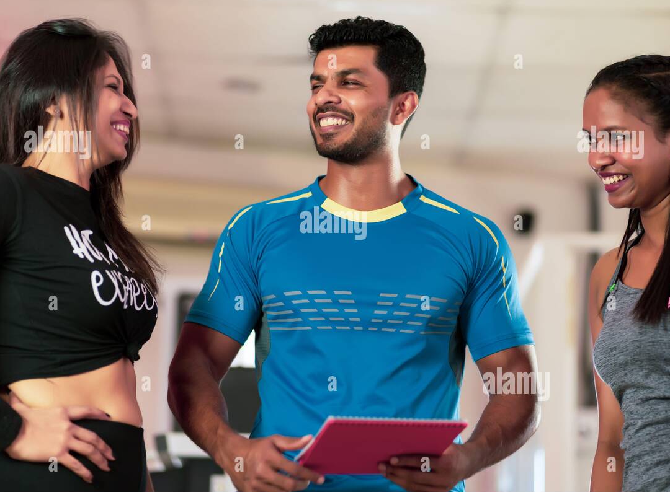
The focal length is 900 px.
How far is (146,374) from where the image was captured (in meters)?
6.52

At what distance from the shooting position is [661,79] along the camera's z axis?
69.5 inches

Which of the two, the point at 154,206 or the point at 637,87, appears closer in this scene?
the point at 637,87

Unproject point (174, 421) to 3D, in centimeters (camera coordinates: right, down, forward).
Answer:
(-105, 115, 584)

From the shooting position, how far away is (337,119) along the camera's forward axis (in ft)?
6.65

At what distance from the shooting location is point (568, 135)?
5.95 metres

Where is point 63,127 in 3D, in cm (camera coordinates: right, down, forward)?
(-51, -22, 169)

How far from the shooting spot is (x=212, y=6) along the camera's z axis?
4.41m

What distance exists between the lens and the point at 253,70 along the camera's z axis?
5178 mm

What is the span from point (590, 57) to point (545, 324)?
147cm

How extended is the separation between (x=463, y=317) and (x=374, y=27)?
0.72 metres

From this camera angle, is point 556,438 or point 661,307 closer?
point 661,307

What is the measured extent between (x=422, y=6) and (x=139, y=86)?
1.96 metres

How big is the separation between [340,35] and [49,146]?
76 centimetres

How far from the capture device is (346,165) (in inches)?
81.6

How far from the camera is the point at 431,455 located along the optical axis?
1.51 m

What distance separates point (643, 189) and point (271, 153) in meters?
5.04

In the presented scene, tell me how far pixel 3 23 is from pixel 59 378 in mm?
3698

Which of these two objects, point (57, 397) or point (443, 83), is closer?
point (57, 397)

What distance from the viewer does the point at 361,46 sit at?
83.3 inches

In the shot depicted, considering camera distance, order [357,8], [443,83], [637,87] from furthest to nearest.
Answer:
[443,83], [357,8], [637,87]

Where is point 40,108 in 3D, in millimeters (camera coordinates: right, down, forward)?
(-549, -256, 1674)

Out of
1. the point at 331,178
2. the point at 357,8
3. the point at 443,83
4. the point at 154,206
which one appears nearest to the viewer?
the point at 331,178
